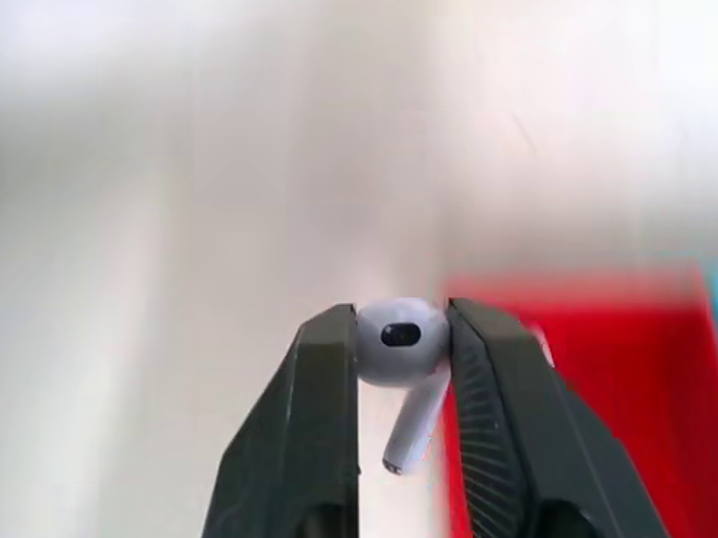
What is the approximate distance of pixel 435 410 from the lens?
10.3 centimetres

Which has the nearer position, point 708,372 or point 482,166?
point 708,372

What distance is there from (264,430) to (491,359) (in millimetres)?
30

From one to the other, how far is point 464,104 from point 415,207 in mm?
53

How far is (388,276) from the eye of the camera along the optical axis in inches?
8.18

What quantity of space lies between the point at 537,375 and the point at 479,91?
19.3 centimetres

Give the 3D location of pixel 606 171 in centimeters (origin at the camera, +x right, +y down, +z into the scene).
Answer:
(9.6, -3.8, 22.1)

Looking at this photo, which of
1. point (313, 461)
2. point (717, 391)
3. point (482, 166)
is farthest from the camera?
point (482, 166)

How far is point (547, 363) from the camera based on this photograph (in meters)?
0.07

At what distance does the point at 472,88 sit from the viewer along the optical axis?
24.0cm

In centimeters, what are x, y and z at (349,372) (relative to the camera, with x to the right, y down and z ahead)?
(-0.1, 1.3, 7.4)

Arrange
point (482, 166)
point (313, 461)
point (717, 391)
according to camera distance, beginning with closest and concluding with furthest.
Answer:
point (313, 461) < point (717, 391) < point (482, 166)

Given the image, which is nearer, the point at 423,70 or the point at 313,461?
the point at 313,461

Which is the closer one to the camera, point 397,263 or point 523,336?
point 523,336

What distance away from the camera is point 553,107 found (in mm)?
234

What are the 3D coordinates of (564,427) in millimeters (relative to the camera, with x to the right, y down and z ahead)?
(23, 18, 64)

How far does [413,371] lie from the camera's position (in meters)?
0.10

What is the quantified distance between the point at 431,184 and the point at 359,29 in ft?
0.28

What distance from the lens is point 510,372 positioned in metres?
0.07

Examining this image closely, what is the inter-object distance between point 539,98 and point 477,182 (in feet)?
0.16

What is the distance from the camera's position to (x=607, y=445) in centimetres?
6.3

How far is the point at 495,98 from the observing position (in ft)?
0.78
